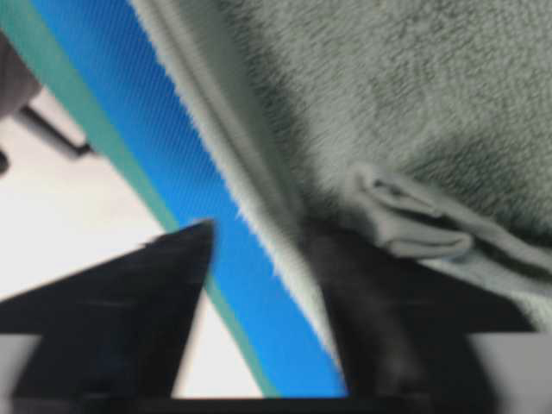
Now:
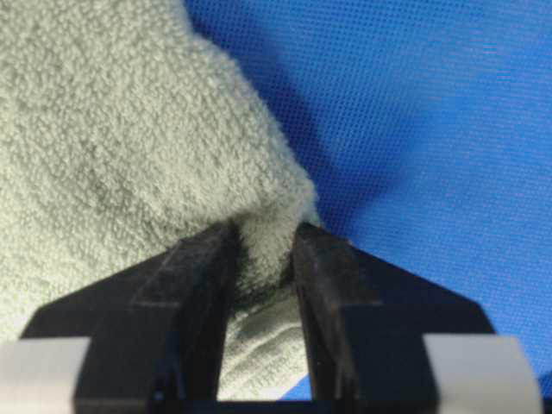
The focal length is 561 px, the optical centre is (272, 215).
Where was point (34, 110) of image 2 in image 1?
out of view
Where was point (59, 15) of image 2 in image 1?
out of view
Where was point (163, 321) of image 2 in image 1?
on the gripper
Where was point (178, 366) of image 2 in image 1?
on the gripper
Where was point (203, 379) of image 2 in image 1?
on the gripper
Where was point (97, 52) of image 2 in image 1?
out of view
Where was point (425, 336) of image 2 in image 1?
on the gripper
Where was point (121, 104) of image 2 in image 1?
out of view
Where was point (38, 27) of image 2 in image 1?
out of view
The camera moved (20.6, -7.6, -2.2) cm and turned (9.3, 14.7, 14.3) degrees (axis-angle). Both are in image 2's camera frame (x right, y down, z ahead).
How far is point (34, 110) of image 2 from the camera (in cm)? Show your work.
Same point in image 1: out of view, so can't triangulate
Depth: about 13.4 cm
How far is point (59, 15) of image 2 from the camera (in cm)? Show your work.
Same point in image 1: out of view, so can't triangulate
Depth: about 12.9 cm
